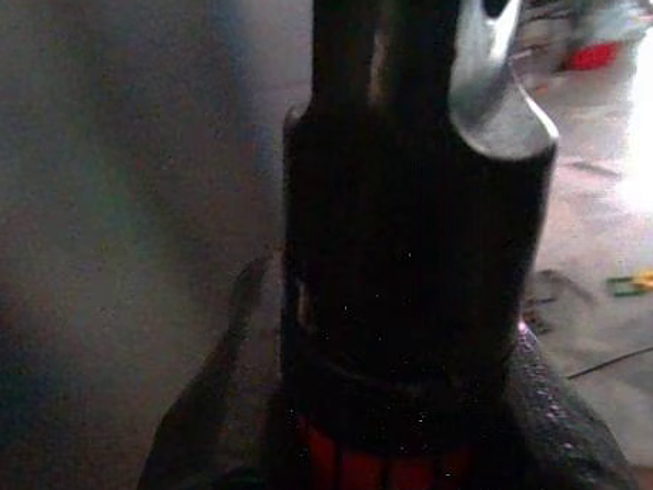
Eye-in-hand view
Could you check if pixel [452, 358] is closer to the camera than 30 mm? Write 1 for yes and 0 for no.
0
I want to know how far pixel [248, 321] is from the camera.
From where the picture was taken, pixel [248, 321] is about 72 mm away.
What's the depth to pixel [488, 373]?
Along the camera's viewing axis, pixel [488, 373] is 58 mm out.
Camera distance of pixel [264, 356]?
Pixel [264, 356] appears at a camera distance of 67 mm.
Range to pixel [261, 312]?
The depth at pixel [261, 312] is 74 mm.
In this picture, how far from the camera is pixel [408, 465]?
As far as I can tell, pixel [408, 465] is 60 mm from the camera.
